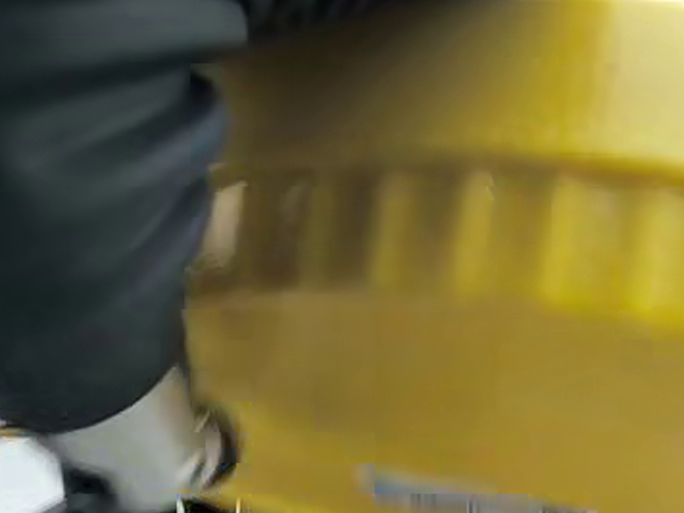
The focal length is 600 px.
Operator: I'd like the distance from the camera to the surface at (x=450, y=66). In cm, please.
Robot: 7.8 cm.
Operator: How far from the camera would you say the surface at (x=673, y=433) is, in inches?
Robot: 3.9 in.
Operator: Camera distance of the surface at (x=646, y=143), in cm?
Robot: 7.0 cm.
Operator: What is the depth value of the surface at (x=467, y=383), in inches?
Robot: 4.3 in.
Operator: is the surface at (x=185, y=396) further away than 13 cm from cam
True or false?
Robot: False.
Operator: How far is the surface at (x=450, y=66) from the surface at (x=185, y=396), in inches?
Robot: 2.4 in.
